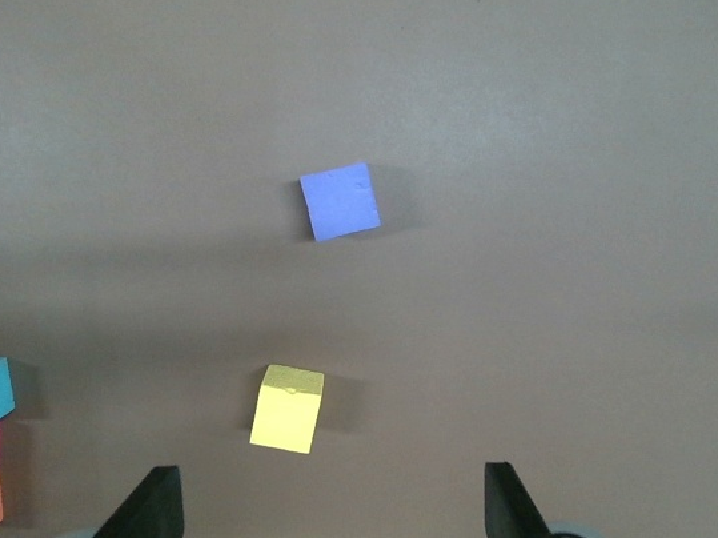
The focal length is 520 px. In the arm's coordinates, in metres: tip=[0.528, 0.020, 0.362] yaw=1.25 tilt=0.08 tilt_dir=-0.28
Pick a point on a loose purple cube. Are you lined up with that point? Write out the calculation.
Loose purple cube: at (340, 201)
Going straight down, the gripper lands at: (352, 273)
Offset right in the picture ≈ -0.008 m
Offset up in the picture ≈ 0.074 m
Picture right, in the arm's axes = (cos(yaw), sin(yaw)) = (cos(1.25), sin(1.25)) = (0.315, 0.949)
Picture up, in the arm's axes = (-sin(yaw), cos(yaw)) = (-0.949, 0.315)
Move = offset right × picture right + offset up × picture up = -0.008 × (0.315, 0.949) + 0.074 × (-0.949, 0.315) = (-0.073, 0.016) m
Goal = tip + move = (0.528, 0.020) + (-0.073, 0.016) = (0.455, 0.036) m
Distance to move = √((-0.073)² + 0.016²) = 0.075 m
Lined up (within 0.02 m)? 0.075 ≥ 0.02, so no
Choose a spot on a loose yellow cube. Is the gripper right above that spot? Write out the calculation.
Loose yellow cube: at (287, 410)
Going straight down, the gripper lands at: (352, 273)
Offset right in the picture ≈ -0.064 m
Offset up in the picture ≈ -0.121 m
Picture right, in the arm's axes = (cos(yaw), sin(yaw)) = (cos(1.25), sin(1.25)) = (0.315, 0.949)
Picture up, in the arm's axes = (-sin(yaw), cos(yaw)) = (-0.949, 0.315)
Move = offset right × picture right + offset up × picture up = -0.064 × (0.315, 0.949) + (-0.121) × (-0.949, 0.315) = (0.095, -0.099) m
Goal = tip + move = (0.528, 0.020) + (0.095, -0.099) = (0.623, -0.079) m
Distance to move = √(0.095² + (-0.099)²) = 0.137 m
Lined up (within 0.02 m)? 0.137 ≥ 0.02, so no
